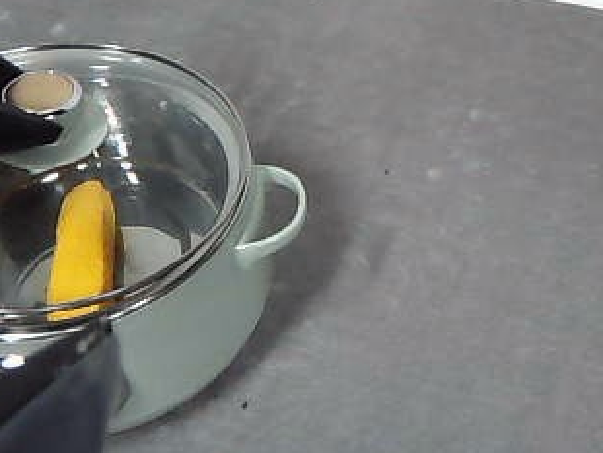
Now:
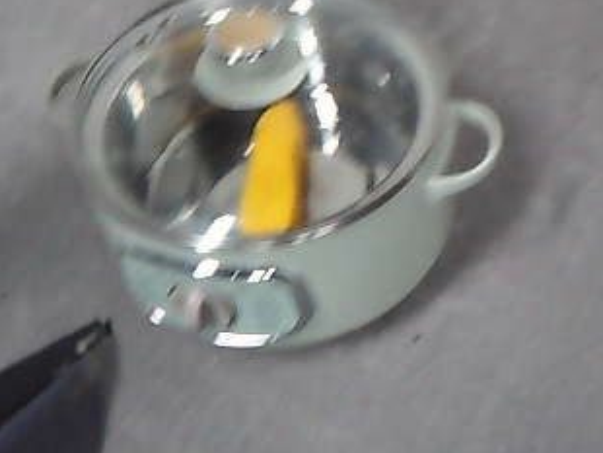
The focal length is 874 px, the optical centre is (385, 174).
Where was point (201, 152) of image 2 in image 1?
[1, 245]
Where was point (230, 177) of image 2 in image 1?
[39, 262]
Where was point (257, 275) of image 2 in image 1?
hidden
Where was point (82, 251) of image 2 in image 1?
out of view
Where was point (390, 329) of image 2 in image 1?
[217, 399]
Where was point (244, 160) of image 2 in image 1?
[53, 243]
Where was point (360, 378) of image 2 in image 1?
[190, 452]
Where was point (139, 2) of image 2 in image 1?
out of view
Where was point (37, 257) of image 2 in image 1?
out of view
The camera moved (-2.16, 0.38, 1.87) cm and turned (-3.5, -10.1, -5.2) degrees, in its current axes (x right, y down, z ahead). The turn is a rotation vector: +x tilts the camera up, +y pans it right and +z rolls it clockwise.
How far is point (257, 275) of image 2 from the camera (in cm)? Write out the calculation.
Same point in image 1: hidden, so can't triangulate
Estimated depth ≈ 49.3 cm
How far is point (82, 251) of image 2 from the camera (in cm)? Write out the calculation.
Same point in image 1: out of view, so can't triangulate
Estimated depth ≈ 65.1 cm
